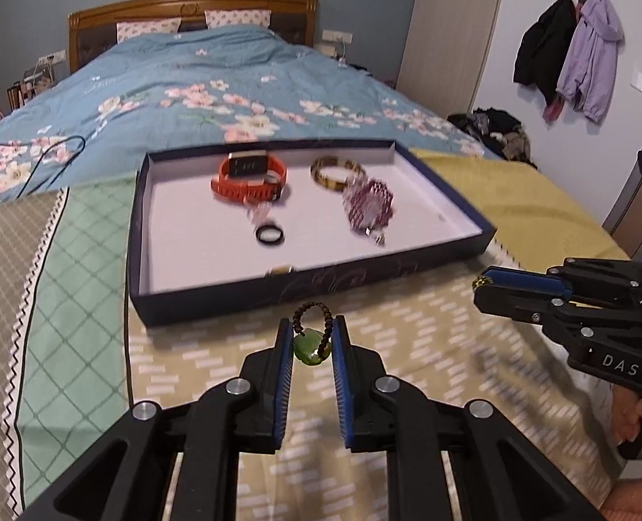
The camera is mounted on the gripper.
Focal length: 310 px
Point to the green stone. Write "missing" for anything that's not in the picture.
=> (312, 350)
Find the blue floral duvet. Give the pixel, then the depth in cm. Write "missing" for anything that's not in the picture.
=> (188, 90), 65.0 cm
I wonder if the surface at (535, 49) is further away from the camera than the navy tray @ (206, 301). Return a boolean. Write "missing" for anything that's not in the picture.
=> true
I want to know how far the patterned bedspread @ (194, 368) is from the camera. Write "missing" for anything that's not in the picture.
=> roughly 15.6 cm
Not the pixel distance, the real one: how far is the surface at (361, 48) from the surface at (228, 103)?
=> roughly 203.9 cm
